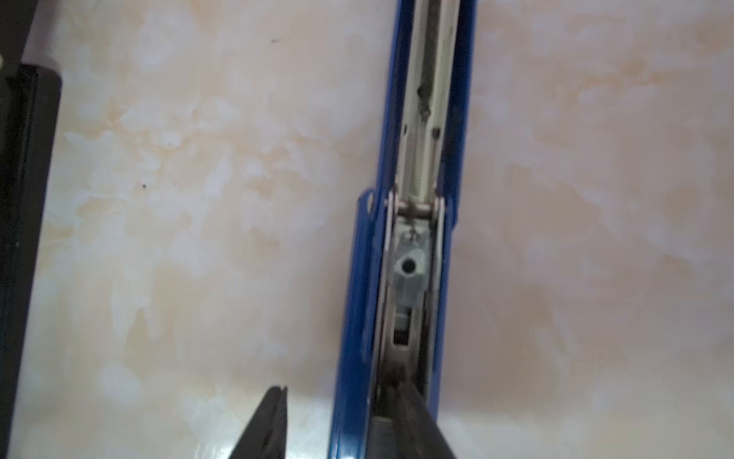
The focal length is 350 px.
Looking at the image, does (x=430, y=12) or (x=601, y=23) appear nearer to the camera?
(x=430, y=12)

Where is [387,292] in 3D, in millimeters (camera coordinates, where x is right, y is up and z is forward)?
(5, -16, 102)

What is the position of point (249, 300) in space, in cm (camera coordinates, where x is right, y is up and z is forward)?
(-4.3, -2.4, 12.7)

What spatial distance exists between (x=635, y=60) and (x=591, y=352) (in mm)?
96

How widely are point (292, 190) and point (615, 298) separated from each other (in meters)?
0.116

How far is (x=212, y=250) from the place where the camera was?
0.415 ft

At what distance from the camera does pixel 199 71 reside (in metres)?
0.126

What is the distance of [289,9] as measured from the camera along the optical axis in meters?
0.126

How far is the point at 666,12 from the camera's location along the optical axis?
0.420 ft

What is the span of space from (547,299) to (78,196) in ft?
0.571

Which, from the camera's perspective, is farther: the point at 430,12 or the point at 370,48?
the point at 370,48

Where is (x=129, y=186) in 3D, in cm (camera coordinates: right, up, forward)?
(-9.0, 1.5, 12.6)

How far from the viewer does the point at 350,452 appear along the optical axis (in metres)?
0.116

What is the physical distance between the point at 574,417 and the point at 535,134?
3.56 inches

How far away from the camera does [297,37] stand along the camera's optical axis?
12.6 centimetres

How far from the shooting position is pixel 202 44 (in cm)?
12.5

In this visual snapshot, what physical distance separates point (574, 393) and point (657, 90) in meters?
0.101

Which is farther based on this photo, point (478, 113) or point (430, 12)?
point (478, 113)

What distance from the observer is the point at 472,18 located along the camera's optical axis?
107 mm

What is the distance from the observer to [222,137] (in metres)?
0.126

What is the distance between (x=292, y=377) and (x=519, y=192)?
0.328 ft
